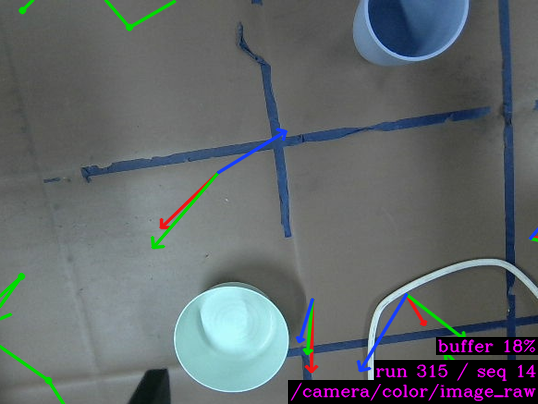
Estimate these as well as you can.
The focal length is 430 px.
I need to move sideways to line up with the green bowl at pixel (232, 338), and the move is 5 centimetres to the left.
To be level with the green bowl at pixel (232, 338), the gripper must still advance 32 centimetres.
